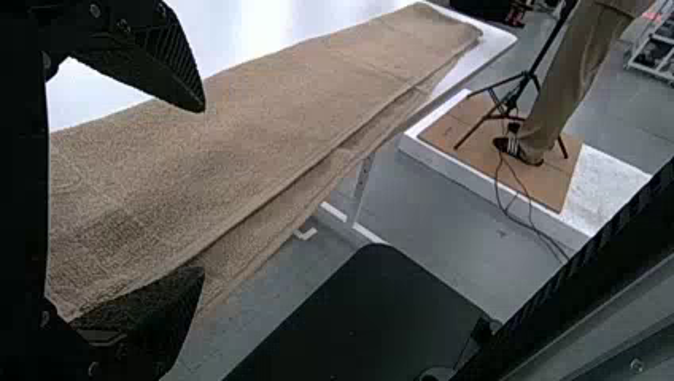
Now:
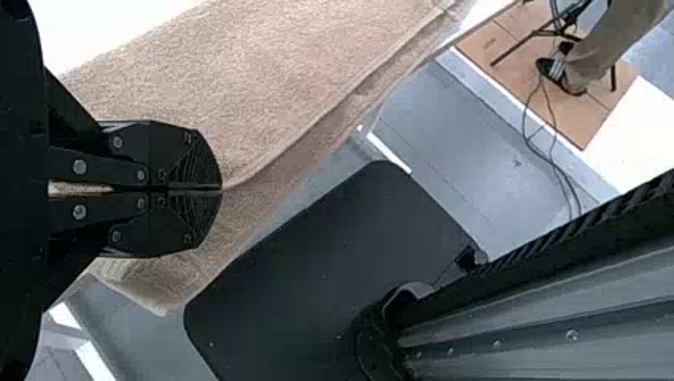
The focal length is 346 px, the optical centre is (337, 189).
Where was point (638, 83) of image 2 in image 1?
[584, 149]
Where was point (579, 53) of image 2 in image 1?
[527, 129]
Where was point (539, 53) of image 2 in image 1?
[493, 134]
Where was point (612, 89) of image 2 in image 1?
[565, 157]
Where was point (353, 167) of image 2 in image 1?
[344, 258]
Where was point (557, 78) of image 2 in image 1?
[515, 153]
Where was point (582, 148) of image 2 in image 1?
[558, 211]
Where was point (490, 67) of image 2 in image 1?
[454, 150]
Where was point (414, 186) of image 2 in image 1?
[411, 264]
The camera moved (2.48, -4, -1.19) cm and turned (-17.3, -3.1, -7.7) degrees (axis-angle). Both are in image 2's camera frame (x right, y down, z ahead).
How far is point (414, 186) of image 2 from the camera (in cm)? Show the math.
In image 1: (411, 264)
Lens distortion: small
Without the rotation = (411, 264) rotated by (17.3, 3.1, 7.7) degrees = (425, 169)
Disparity in y = 169 - 186 = -17 px
Pixels from centre = 169 - 189 = -20 px
Depth = (focal length * move down - pixels from centre * move ahead) / disparity = (346 * (-4) - (-20) * (-1.19)) / (-17) = (-1384 - 23.8) / (-17) = -1407.8 / (-17) = 82.8 cm
